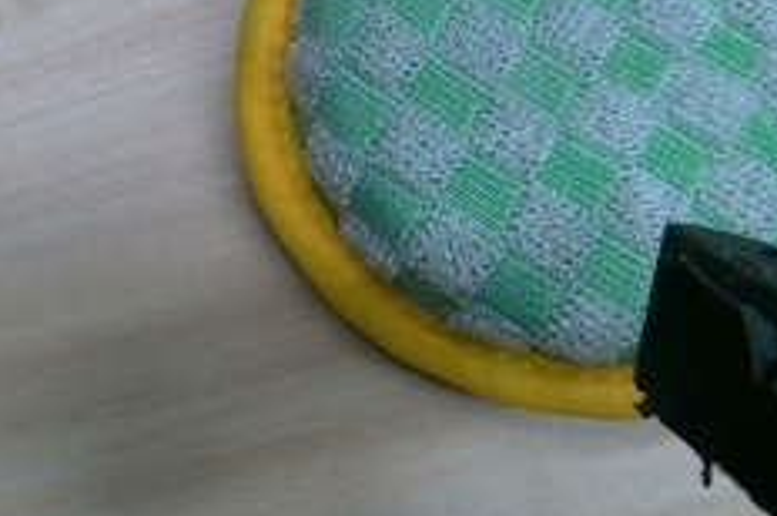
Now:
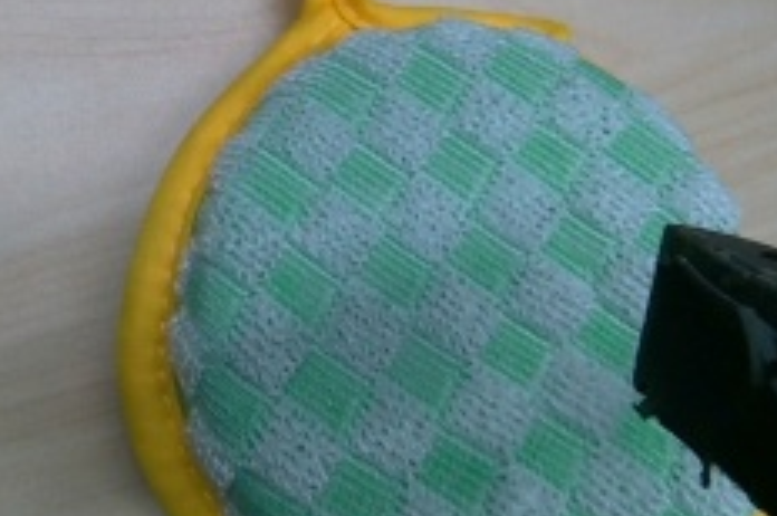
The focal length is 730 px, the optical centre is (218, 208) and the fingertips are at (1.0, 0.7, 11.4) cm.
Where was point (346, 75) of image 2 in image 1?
out of view
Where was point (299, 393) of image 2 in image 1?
[421, 97]
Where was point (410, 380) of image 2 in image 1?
[530, 87]
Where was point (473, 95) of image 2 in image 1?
out of view
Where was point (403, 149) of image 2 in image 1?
out of view
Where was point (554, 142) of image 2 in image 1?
out of view
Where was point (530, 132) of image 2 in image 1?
out of view
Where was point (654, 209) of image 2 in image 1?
out of view
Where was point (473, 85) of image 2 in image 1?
out of view
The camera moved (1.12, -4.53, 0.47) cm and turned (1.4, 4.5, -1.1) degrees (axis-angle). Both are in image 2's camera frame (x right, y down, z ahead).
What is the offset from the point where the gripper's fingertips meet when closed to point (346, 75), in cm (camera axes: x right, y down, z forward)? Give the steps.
Same point in image 1: out of view, so can't triangulate
Estimated depth ≈ 13.6 cm
Right of the camera = (x - centre x) · depth / focal length = (346 - 218) · 13.6 / 730 = 2.4 cm
Down from the camera = (y - centre y) · depth / focal length = (75 - 208) · 13.6 / 730 = -2.5 cm
From the fingertips = (right, down, depth) - fingertips = (2.4, -2.5, 13.6) - (1.0, 0.7, 11.4) = (1.4, -3.2, 2.2) cm
Between the fingers? no
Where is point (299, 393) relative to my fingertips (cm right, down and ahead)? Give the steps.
Same point in image 1: (421, 97)
Lens distortion: small
Corrected for the turn = (421, 97) rotated by (-1.4, -4.5, 1.1) degrees = (362, 120)
Disparity in y = 120 - 393 = -273 px
Pixels from centre = 120 - 208 = -88 px
Depth = (focal length · move down - pixels from centre · move ahead) / disparity = (730 · (-4.53) - (-88) · 0.47) / (-273) = (-3306.9 - (-41.36)) / (-273) = -3265.54 / (-273) = 12.0 cm
Right of the camera = (x - centre x) · depth / focal length = (299 - 218) · 12.0 / 730 = 1.3 cm
Down from the camera = (y - centre y) · depth / focal length = (393 - 208) · 12.0 / 730 = 3.0 cm
From the fingertips = (right, down, depth) - fingertips = (1.3, 3.0, 12.0) - (1.0, 0.7, 11.4) = (0.3, 2.3, 0.6) cm
Between the fingers? no
